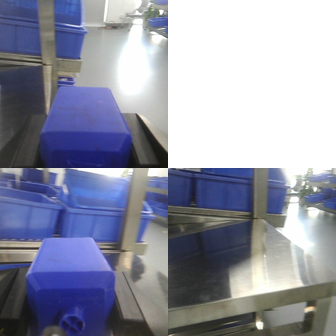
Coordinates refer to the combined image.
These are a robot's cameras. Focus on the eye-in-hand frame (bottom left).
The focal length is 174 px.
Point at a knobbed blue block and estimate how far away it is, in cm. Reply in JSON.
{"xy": [70, 287], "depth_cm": 7.9}
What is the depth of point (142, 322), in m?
0.070
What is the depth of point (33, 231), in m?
0.763
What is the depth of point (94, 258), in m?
0.094
